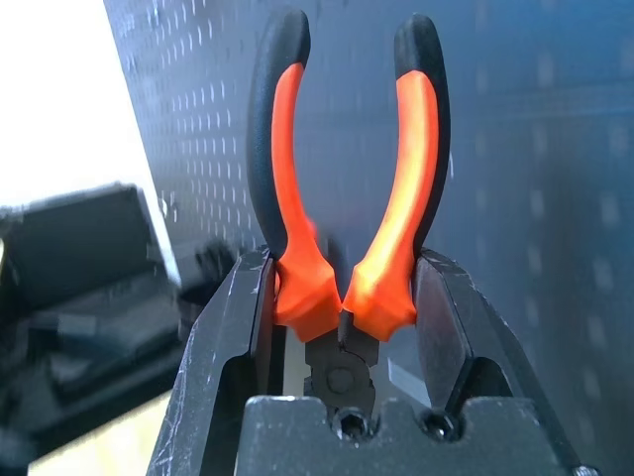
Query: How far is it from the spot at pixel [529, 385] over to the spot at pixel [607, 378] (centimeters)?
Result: 12.6 cm
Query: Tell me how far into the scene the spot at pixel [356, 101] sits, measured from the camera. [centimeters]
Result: 22.5 cm
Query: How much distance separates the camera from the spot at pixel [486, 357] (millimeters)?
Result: 67 mm
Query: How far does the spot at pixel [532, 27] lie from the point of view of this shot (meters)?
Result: 0.142 m
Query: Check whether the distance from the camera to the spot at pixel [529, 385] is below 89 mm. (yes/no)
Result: yes
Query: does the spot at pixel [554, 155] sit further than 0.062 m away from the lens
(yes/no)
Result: yes
